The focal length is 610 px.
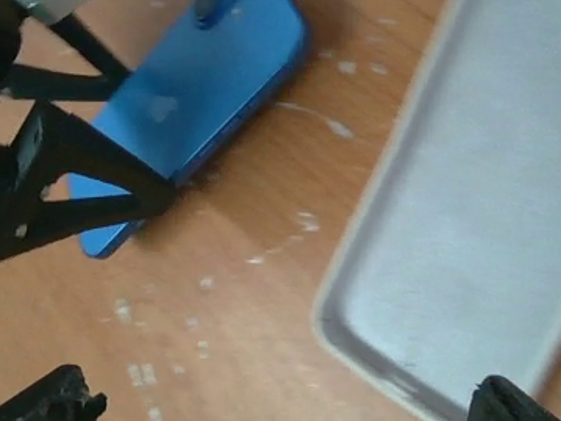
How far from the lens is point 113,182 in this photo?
22.6 centimetres

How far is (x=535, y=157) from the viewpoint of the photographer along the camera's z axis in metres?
0.190

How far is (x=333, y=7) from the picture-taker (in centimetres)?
24.4

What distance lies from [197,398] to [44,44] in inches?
9.33

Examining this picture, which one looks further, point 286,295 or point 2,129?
point 2,129

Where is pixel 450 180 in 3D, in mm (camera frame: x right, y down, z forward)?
(57, -10, 205)

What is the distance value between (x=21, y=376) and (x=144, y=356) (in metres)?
0.102

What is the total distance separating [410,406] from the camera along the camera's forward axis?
195 mm

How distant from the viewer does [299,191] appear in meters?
0.243

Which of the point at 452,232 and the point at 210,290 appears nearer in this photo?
the point at 452,232

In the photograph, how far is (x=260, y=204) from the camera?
0.833 feet

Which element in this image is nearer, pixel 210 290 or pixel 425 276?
pixel 425 276

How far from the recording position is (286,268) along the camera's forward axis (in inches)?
9.55

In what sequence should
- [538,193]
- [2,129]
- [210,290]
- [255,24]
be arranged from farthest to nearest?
[2,129] > [210,290] > [255,24] > [538,193]

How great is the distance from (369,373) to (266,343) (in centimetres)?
5.2

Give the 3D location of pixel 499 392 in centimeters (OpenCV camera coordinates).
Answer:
(3.0, 2.5, 8.5)

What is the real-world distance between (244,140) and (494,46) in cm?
11.0

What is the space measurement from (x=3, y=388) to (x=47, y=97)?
0.174m

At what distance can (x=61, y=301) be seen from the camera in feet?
1.071

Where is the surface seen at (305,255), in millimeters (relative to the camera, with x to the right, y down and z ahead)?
(10, 17, 238)

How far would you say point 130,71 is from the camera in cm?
28.9

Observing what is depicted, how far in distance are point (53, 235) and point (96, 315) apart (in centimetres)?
8.7

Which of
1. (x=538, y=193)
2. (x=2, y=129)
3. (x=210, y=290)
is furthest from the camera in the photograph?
(x=2, y=129)
